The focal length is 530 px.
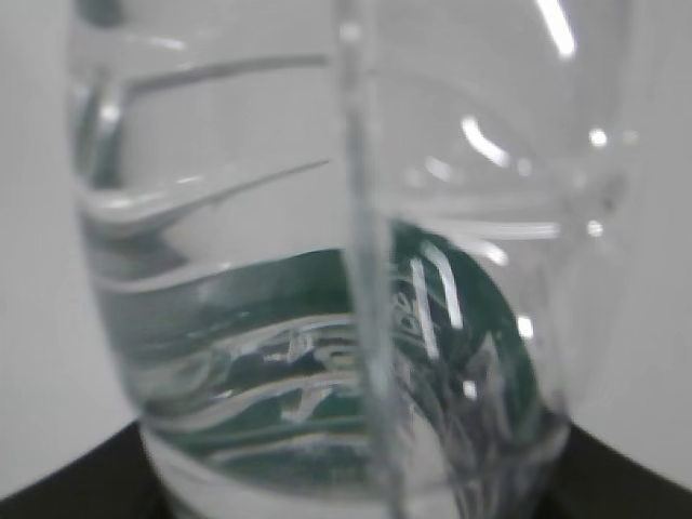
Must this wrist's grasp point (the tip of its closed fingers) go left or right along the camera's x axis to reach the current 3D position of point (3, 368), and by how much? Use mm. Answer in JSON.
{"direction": "left", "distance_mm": 153}

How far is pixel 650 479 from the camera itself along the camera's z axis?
0.217ft

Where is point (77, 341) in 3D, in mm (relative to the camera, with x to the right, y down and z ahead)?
(-151, 57, 298)

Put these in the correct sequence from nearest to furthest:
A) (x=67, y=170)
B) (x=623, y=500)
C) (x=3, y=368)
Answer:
(x=623, y=500) → (x=3, y=368) → (x=67, y=170)

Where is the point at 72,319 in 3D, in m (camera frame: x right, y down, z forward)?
(-0.153, 0.044, 0.296)

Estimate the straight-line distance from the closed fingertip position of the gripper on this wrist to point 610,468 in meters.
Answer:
0.063

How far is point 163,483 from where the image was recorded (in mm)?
66

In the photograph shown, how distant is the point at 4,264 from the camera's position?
245 mm

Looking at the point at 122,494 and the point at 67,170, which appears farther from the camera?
the point at 67,170

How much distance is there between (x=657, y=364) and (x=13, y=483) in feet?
0.994

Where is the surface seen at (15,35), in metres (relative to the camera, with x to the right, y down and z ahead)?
(-0.166, -0.102, 0.267)

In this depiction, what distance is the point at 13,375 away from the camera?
9.65 inches

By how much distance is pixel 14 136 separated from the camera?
0.853 ft

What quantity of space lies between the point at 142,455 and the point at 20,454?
0.222 metres

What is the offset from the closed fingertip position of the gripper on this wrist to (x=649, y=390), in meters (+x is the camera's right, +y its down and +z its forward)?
(0.144, 0.046, 0.133)

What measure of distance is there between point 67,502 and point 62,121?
283mm

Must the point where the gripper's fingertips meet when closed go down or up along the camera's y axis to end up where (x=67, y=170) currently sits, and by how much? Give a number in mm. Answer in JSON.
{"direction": "up", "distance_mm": 64}

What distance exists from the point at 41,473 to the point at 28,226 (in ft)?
0.394

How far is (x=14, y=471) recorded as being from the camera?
0.787 feet

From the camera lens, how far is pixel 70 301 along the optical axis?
0.969 feet

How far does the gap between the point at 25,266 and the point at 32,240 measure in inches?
0.58

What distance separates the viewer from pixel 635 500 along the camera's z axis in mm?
61

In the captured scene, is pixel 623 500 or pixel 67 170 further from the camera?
pixel 67 170

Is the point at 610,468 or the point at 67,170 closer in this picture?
the point at 610,468

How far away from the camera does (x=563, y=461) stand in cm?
7.1

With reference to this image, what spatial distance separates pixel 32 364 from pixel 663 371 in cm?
30.4

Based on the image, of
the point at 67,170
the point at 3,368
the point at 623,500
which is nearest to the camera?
the point at 623,500
